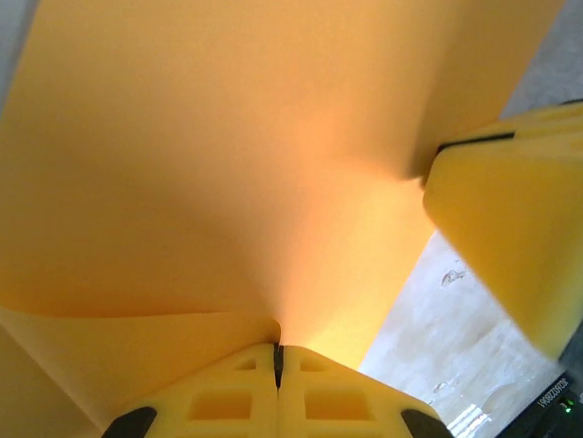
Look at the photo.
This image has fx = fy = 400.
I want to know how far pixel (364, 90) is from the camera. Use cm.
~7.5 centimetres

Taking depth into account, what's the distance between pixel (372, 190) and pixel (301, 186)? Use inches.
~0.8 inches

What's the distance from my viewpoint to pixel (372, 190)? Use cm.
~9.0 centimetres

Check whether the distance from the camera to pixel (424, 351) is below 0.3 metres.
yes

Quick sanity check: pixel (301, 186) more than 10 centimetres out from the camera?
no

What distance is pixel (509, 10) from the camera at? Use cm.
~9.1 centimetres

